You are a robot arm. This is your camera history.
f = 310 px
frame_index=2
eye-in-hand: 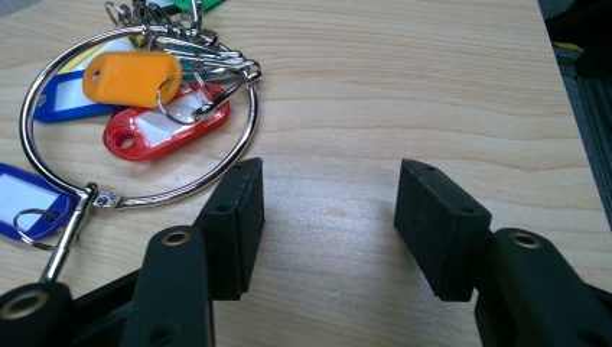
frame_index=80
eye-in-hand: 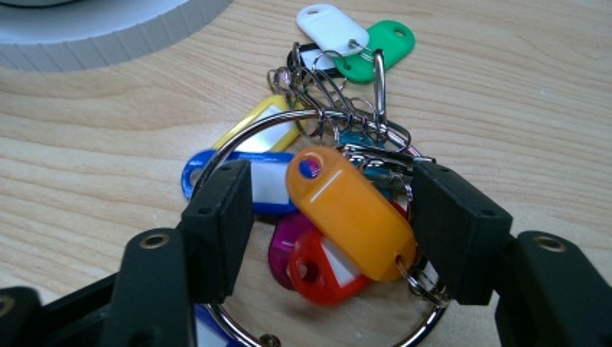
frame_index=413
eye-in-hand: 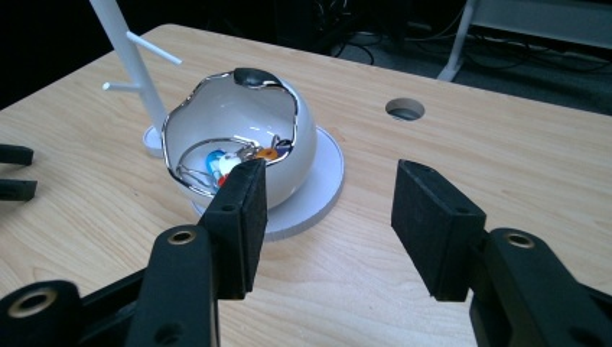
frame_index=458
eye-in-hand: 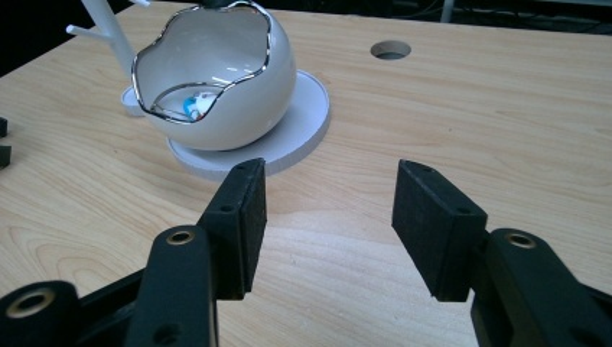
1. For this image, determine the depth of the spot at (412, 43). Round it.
0.40m
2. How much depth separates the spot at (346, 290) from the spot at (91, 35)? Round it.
0.09m
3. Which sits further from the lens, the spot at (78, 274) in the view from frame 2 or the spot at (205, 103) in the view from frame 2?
The spot at (205, 103) in the view from frame 2
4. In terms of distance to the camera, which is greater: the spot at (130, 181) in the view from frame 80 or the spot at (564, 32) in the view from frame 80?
The spot at (564, 32) in the view from frame 80
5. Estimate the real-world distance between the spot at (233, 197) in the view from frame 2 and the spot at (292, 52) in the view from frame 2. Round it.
0.10m
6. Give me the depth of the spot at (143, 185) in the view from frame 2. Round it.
0.12m
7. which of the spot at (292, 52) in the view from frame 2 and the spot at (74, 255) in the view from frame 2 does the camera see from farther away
The spot at (292, 52) in the view from frame 2
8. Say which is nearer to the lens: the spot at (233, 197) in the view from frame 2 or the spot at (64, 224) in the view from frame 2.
The spot at (233, 197) in the view from frame 2
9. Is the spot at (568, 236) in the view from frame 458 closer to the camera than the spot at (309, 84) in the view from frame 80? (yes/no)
No
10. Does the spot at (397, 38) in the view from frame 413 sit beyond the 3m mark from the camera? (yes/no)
No
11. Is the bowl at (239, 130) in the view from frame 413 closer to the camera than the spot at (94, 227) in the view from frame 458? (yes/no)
No
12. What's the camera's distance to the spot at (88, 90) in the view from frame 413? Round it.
0.50m
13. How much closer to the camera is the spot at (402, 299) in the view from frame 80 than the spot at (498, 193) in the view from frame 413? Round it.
0.21m
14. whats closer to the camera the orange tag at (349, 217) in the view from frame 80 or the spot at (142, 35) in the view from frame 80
The orange tag at (349, 217) in the view from frame 80
